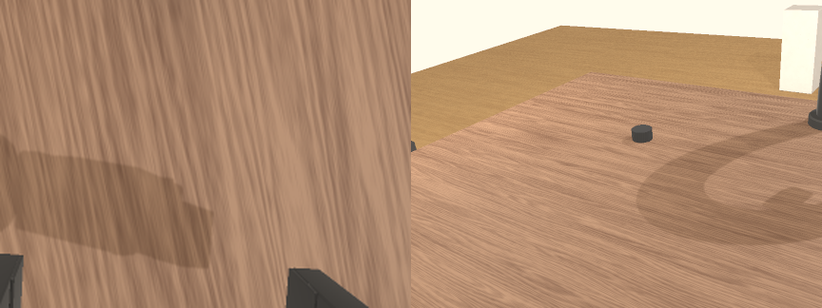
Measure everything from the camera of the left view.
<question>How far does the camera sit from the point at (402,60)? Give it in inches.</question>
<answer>8.0 inches</answer>
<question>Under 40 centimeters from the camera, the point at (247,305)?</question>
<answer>yes</answer>
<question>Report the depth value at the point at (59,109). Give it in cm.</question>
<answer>18.2 centimeters</answer>
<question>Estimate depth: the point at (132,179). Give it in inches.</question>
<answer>7.5 inches</answer>
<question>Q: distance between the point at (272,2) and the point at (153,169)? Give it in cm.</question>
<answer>7.7 centimeters</answer>
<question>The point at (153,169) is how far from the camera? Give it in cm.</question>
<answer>19.3 centimeters</answer>
